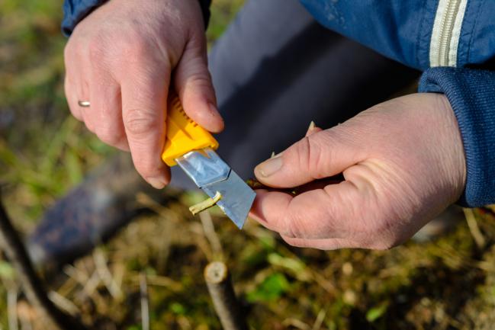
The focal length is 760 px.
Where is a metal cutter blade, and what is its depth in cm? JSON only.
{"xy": [220, 183], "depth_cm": 37.7}
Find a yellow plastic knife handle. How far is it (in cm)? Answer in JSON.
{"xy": [183, 133], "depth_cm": 40.6}
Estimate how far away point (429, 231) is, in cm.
51.4
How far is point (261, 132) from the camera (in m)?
0.518
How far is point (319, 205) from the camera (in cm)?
36.2
